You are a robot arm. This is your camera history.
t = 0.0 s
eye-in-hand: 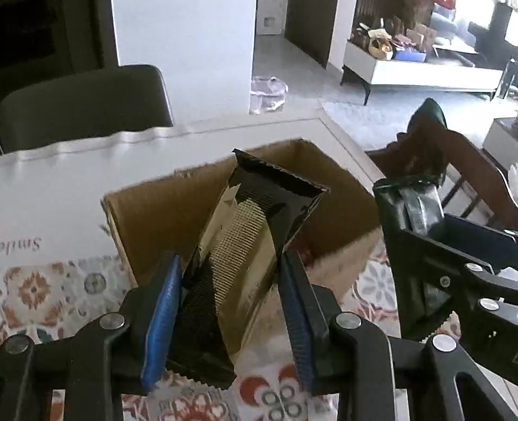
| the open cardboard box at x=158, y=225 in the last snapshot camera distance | 1.1 feet. |
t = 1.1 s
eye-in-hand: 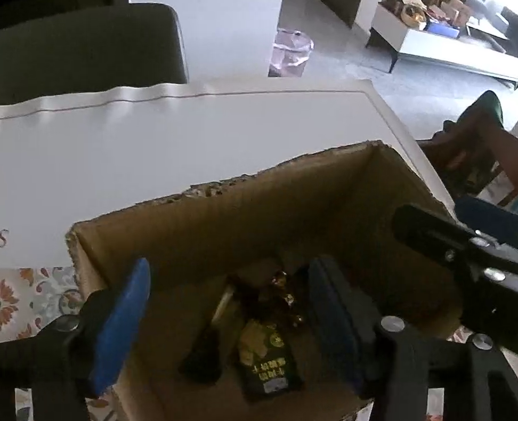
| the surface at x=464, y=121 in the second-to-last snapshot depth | 7.6 feet. |
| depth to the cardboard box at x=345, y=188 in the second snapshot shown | 0.9 feet. |
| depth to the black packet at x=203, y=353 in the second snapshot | 0.8 feet. |
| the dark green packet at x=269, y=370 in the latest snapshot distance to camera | 0.8 feet. |
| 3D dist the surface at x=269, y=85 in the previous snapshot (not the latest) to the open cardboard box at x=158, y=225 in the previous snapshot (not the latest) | 5.4 feet. |
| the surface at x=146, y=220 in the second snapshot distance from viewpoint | 0.6 feet. |
